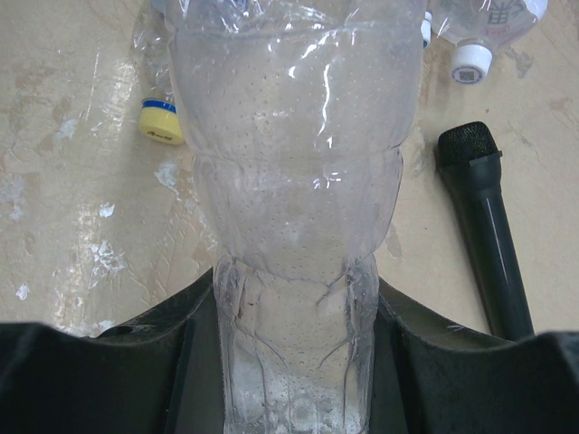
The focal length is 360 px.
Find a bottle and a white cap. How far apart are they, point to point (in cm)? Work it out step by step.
Bottle: pixel (296, 95), depth ≈ 6.2 cm
White cap: pixel (471, 59), depth ≈ 27.8 cm
Gap across the image ≈ 17.5 cm
Depth gap = 27.8 - 6.2 = 21.6 cm
Total distance = √(gap across the image² + depth gap²) = √(17.5² + 21.6²) = 27.8 cm
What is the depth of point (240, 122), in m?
0.066
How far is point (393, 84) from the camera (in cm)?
7.0
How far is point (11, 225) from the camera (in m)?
0.221
